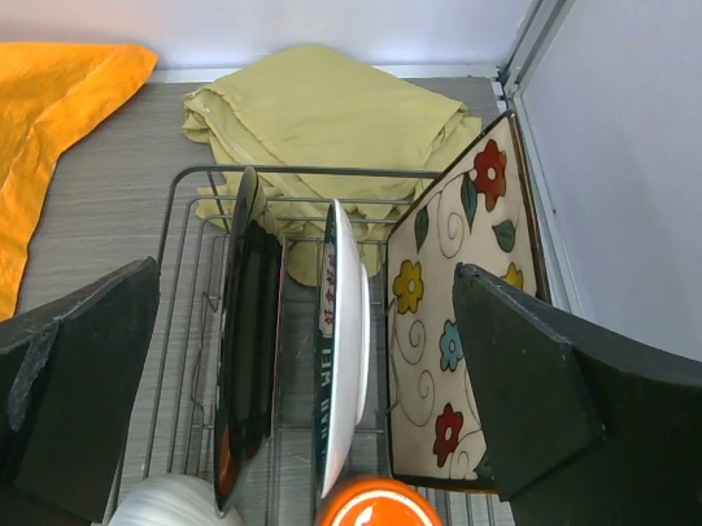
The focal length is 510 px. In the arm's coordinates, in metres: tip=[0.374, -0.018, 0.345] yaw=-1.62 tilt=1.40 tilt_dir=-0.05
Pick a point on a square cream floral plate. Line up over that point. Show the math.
Square cream floral plate: pixel (428, 335)
Spot straight below the gripper: (305, 425)
Gap right in the picture ≈ 0.093 m
Gap up in the picture ≈ 0.055 m
Picture right, in the arm's axes = (cos(yaw), sin(yaw)) = (cos(-1.62), sin(-1.62)) = (-0.049, -0.999)
Picture up, in the arm's axes = (-sin(yaw), cos(yaw)) = (0.999, -0.049)
Move = gap right * picture right + gap up * picture up = 0.093 * (-0.049, -0.999) + 0.055 * (0.999, -0.049) = (0.050, -0.096) m
Goal = tip + move = (0.374, -0.018) + (0.050, -0.096) = (0.424, -0.114) m
Distance to move = sqrt(0.050^2 + (-0.096)^2) = 0.108 m
Lined up already (within 0.02 m)? 0.108 >= 0.02, so no
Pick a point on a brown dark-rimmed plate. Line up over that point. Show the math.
Brown dark-rimmed plate: pixel (243, 357)
Spot straight below the gripper: (305, 425)
Gap right in the picture ≈ -0.030 m
Gap up in the picture ≈ 0.006 m
Picture right, in the arm's axes = (cos(yaw), sin(yaw)) = (cos(-1.62), sin(-1.62)) = (-0.049, -0.999)
Picture up, in the arm's axes = (-sin(yaw), cos(yaw)) = (0.999, -0.049)
Move = gap right * picture right + gap up * picture up = -0.030 * (-0.049, -0.999) + 0.006 * (0.999, -0.049) = (0.007, 0.030) m
Goal = tip + move = (0.374, -0.018) + (0.007, 0.030) = (0.381, 0.012) m
Distance to move = sqrt(0.007^2 + 0.030^2) = 0.031 m
Lined up already (within 0.02 m)? 0.031 >= 0.02, so no
